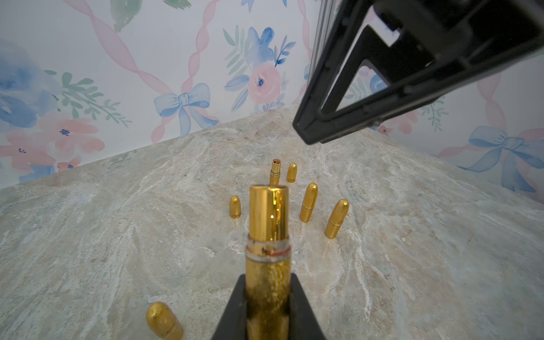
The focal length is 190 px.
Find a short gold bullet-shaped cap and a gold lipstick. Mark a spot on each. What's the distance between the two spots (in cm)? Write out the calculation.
Short gold bullet-shaped cap: at (310, 196), depth ≈ 29.6 cm
Gold lipstick: at (269, 247), depth ≈ 6.8 cm
Gap across the image ≈ 6.6 cm
Depth gap = 29.6 − 6.8 = 22.8 cm
Straight-line distance = √(gap across the image² + depth gap²) = √(6.6² + 22.8²) = 23.7 cm
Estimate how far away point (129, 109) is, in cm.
42.2
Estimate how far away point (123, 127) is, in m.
0.430
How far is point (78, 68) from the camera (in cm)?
34.3
